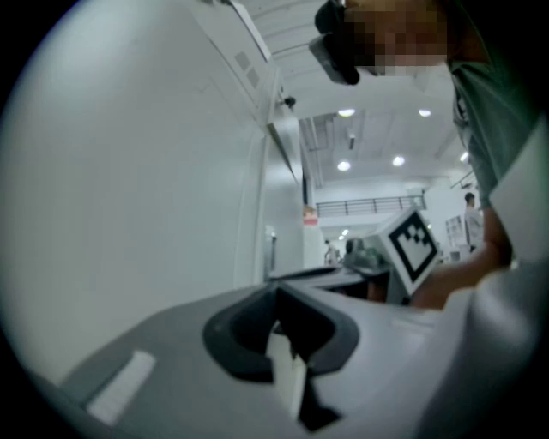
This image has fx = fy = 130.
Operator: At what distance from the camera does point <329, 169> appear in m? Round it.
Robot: It's about 5.6 metres away.
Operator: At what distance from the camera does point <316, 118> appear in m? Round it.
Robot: It's about 3.5 metres away.
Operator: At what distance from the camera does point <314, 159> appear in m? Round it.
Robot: It's about 5.0 metres away.
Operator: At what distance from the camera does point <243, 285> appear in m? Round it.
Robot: It's about 0.1 metres away.
